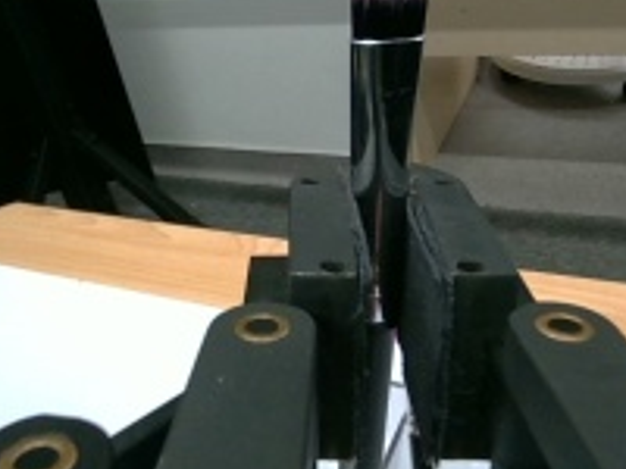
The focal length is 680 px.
Input: Estimate, in the real 3D scene, the distance from the spot at pixel 54,123 to the brush at pixel 389,98. In feet, please.
Output: Around 5 ft, point to point.
Input: I wonder if the brush at pixel 389,98 is further away from the camera than the spot at pixel 54,123.
Output: Nope.
Input: When you look at this photo, can you tell me which of the two, the spot at pixel 248,82 or the spot at pixel 502,45, is positioned farther away from the camera that took it?
Output: The more distant is the spot at pixel 248,82.
